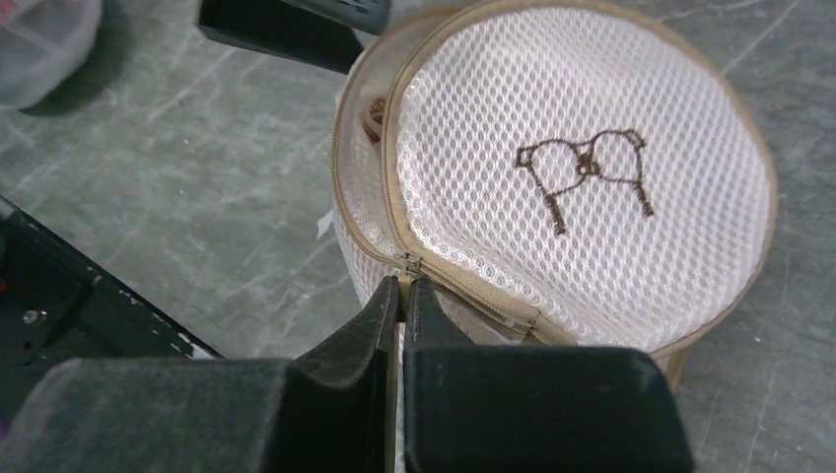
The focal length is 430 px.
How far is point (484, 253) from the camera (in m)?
0.153
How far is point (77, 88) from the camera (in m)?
0.388
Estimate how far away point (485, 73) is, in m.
0.176
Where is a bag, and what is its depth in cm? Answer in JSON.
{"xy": [555, 182], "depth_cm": 16.5}
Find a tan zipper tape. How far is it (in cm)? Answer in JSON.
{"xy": [506, 304], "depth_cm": 14.8}
